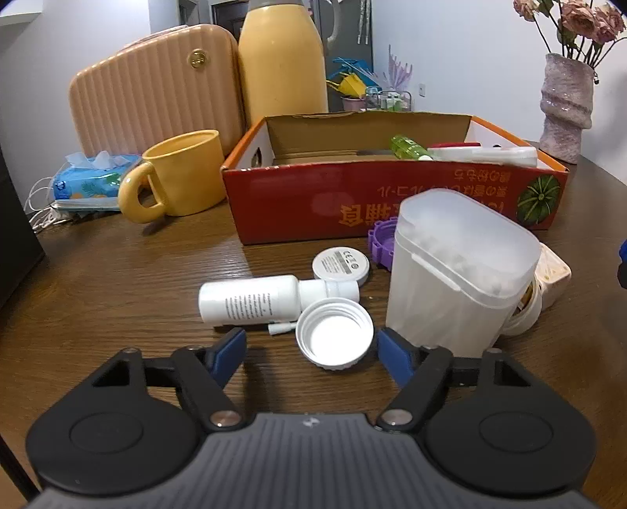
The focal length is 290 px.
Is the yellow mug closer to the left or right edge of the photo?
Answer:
left
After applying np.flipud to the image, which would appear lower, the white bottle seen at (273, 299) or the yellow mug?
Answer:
the yellow mug
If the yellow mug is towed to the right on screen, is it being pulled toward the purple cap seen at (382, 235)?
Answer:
yes
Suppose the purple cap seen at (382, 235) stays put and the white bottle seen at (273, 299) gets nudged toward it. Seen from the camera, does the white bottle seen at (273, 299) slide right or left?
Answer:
right
